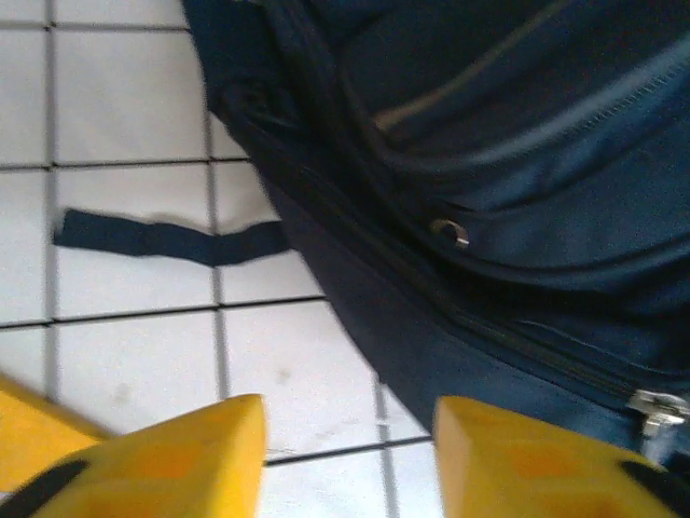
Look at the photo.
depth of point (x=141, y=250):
27.2 centimetres
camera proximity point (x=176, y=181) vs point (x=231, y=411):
point (x=231, y=411)
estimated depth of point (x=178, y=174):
28.5 centimetres
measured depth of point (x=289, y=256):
28.6 centimetres
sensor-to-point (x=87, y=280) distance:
26.5 centimetres
